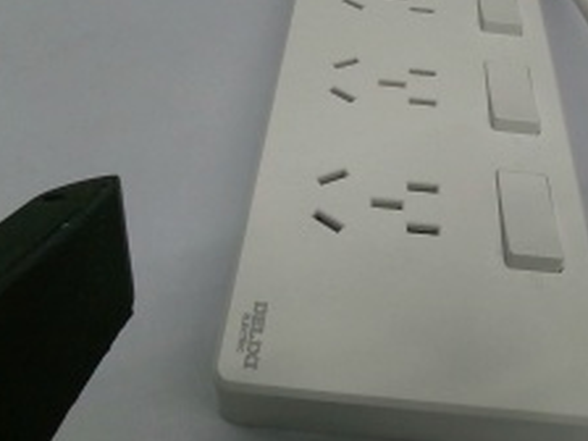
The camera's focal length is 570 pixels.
[request] If the white plastic power strip at (416, 324) and the switch at (531, 237) were swept rightward together in the camera's view, which of the white plastic power strip at (416, 324) or the switch at (531, 237) would be at the back, liable to be bumped from behind? Answer in JSON.
[reply] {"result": "the white plastic power strip"}
[request] Is pulling the white plastic power strip at (416, 324) to the right in the photo a way to move it away from the switch at (531, 237)? Answer in JSON.
[reply] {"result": "no"}
[request] If someone viewed this photo upside down, would the white plastic power strip at (416, 324) look higher than the switch at (531, 237) to them? Answer in JSON.
[reply] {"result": "yes"}
